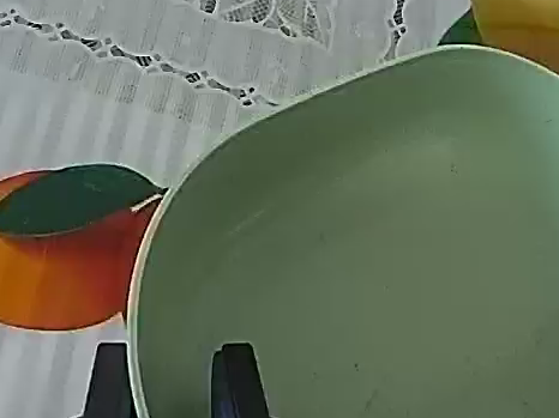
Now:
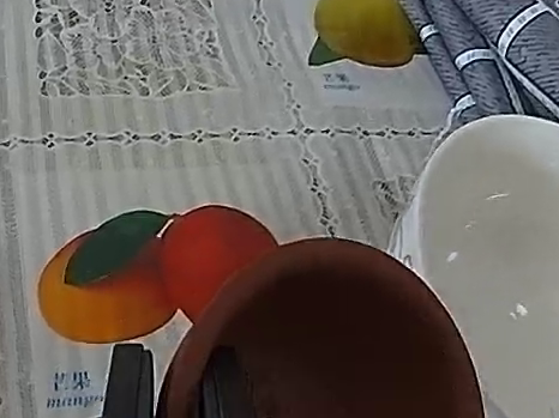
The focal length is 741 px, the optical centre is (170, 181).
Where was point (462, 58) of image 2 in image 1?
out of view
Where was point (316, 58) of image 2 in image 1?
out of view
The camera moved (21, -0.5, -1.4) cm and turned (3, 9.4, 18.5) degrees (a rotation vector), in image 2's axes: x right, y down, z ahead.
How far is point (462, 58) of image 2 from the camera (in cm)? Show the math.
In image 1: out of view, so can't triangulate
Depth: about 30.2 cm
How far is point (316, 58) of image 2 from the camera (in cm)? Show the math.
In image 1: out of view, so can't triangulate
Depth: about 32.0 cm
